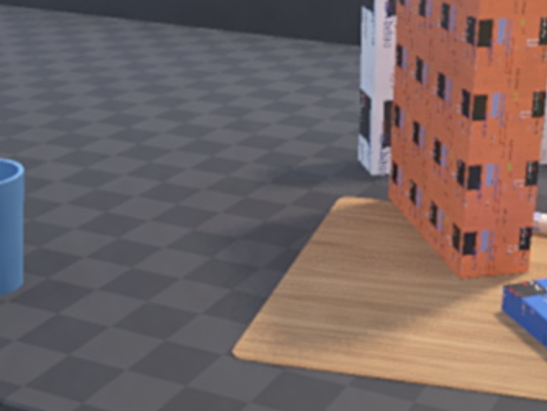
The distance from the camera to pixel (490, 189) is 31.2 inches.
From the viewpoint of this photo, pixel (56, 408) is 25.4 inches away.
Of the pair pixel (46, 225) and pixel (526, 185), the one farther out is pixel (46, 225).
